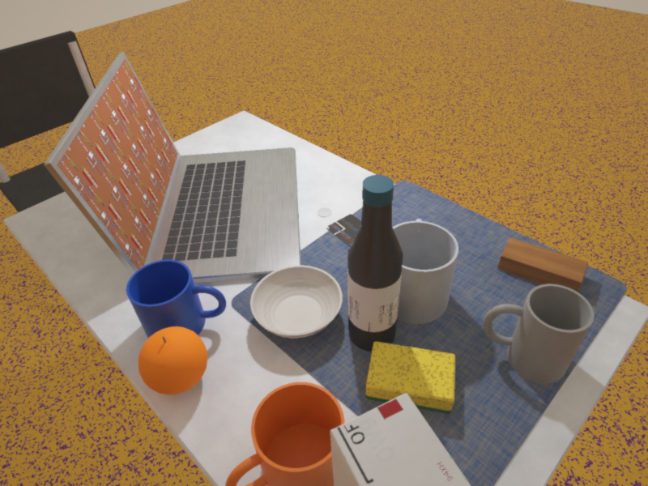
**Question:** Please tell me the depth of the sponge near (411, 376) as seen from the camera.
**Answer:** 52.2 centimeters

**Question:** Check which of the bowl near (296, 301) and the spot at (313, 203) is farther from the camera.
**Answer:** the spot at (313, 203)

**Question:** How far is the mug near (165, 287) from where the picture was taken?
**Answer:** 63.1 centimeters

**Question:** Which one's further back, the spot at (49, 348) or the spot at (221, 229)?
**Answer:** the spot at (49, 348)

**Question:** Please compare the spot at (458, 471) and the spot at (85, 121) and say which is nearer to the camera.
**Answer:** the spot at (458, 471)

